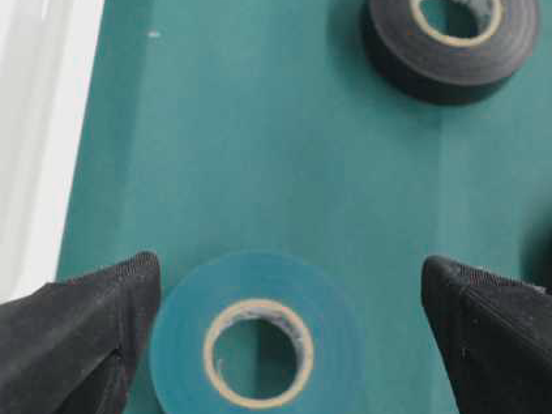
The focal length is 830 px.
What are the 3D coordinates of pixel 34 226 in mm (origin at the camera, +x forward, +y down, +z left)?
(256, 6, 75)

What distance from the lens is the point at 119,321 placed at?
139mm

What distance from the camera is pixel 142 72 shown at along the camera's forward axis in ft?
1.065

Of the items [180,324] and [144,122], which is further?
[144,122]

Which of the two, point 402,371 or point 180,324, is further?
point 402,371

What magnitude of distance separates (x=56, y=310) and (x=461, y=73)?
0.240 metres

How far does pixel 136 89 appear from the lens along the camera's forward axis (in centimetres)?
32.2

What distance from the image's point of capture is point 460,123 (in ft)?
1.106

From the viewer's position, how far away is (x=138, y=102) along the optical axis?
320mm

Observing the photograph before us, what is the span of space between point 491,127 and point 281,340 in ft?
0.408

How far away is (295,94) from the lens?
331mm

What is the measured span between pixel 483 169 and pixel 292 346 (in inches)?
4.19

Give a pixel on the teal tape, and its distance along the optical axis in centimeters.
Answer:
(256,354), 29.3 centimeters

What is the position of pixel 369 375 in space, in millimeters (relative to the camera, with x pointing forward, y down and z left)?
(297, 61, -34)

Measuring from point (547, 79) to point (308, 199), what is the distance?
0.387 ft

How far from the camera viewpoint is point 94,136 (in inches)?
12.30

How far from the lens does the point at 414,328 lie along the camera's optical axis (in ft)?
1.002

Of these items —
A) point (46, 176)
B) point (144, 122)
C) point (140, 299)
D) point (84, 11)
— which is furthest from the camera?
point (144, 122)
